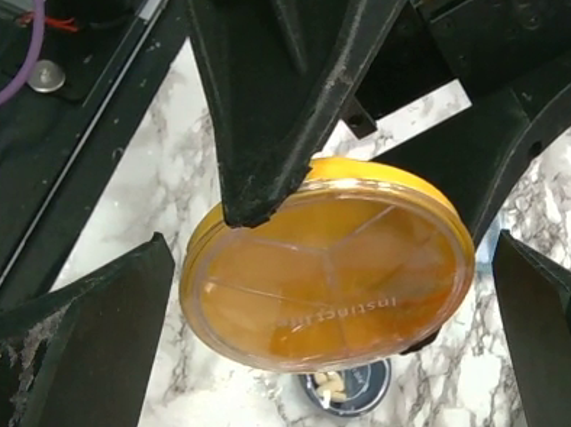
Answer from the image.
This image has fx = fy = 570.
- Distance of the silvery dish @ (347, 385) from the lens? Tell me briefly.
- Roughly 46 cm from the viewpoint.
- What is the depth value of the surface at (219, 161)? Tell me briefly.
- The surface at (219, 161) sits about 13 cm away.
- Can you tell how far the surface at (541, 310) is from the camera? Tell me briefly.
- Looks like 11 cm.
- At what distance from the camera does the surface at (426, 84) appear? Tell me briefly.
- It's 21 cm away.
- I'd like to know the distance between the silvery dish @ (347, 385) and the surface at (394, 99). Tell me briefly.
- Straight line: 30 cm.
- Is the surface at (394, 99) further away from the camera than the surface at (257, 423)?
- nope
